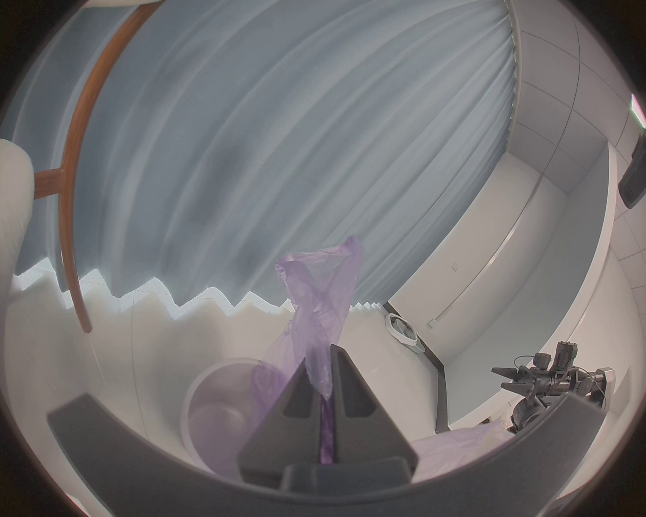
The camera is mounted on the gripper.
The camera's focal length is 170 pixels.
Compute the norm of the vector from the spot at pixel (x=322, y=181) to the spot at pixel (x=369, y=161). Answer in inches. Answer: 9.5 in.
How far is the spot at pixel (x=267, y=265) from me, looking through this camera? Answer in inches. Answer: 22.4 in.
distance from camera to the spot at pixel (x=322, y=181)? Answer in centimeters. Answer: 48.5 cm.
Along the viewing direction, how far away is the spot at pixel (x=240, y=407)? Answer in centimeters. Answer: 34.3 cm.
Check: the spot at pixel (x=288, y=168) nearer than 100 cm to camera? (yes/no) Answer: Yes.
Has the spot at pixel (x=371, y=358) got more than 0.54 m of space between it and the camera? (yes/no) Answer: Yes.
